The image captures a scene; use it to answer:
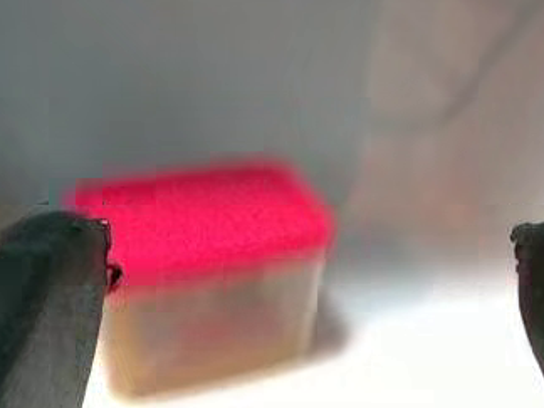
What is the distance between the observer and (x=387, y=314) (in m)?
0.300

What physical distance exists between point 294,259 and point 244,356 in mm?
44

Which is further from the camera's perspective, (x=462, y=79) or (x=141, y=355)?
(x=462, y=79)

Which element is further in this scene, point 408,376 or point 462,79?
point 462,79

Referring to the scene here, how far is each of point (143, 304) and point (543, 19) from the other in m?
0.211

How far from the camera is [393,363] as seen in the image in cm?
27.4

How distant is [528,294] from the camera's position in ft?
0.325

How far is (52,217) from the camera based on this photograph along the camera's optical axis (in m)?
0.089

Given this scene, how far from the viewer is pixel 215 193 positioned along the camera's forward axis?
263mm

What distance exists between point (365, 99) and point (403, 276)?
0.371ft

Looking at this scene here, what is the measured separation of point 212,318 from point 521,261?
6.40 inches

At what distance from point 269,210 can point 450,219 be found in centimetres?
14.9

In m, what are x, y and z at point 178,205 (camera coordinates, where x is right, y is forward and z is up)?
(-0.035, 0.256, 0.000)

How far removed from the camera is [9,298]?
70 mm

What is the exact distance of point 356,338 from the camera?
0.287 metres

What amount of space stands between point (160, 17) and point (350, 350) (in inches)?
7.49

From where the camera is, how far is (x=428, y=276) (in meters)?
0.326

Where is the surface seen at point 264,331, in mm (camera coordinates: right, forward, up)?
(-3, 264, -49)

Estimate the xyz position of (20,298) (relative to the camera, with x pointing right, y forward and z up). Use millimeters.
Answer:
(-26, 70, -10)

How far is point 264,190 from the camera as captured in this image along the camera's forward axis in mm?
267
